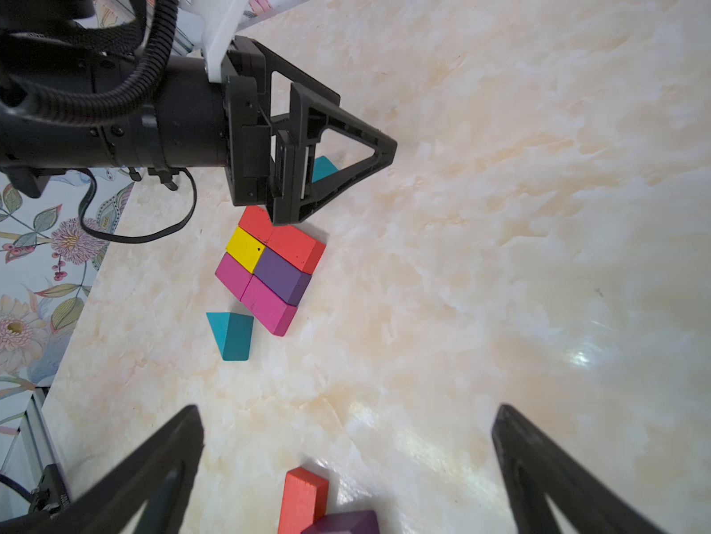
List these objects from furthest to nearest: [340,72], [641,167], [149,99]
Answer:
[340,72] → [641,167] → [149,99]

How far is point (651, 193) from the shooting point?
16.9 centimetres

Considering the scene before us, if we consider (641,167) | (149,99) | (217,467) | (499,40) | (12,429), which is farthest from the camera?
(12,429)

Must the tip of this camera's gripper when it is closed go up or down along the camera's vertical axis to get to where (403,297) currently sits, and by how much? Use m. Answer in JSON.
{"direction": "up", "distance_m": 0.026}

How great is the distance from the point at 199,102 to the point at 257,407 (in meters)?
0.235

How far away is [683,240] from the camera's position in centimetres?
15.8

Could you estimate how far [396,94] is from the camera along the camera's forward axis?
282 millimetres

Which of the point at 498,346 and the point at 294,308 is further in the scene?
the point at 294,308

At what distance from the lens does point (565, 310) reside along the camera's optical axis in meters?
0.176

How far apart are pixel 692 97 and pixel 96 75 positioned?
0.310 metres

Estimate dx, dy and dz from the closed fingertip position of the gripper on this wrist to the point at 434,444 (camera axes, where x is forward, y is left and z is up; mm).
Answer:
(97, -52, -57)

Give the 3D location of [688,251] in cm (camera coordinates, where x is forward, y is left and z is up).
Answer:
(15.7, -16.9, 0.8)

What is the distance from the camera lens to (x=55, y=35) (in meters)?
0.116

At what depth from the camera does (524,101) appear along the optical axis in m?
0.218

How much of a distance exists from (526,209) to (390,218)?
98mm

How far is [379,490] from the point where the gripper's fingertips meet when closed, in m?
0.142

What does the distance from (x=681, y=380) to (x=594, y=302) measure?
4.4cm

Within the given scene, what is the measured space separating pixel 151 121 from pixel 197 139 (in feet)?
0.069

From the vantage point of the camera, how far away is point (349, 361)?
23.9 centimetres

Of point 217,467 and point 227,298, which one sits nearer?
point 217,467

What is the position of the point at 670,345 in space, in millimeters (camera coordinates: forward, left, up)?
(152, -154, -35)

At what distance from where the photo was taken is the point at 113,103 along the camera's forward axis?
0.125 meters

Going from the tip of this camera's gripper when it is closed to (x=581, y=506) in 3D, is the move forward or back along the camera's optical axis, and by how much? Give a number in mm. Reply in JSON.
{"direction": "back", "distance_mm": 35}

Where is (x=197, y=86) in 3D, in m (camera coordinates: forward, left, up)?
(0.147, 0.081, 0.086)

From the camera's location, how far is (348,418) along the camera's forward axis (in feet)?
0.747

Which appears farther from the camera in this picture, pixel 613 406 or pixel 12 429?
pixel 12 429

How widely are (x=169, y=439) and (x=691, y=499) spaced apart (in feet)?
0.690
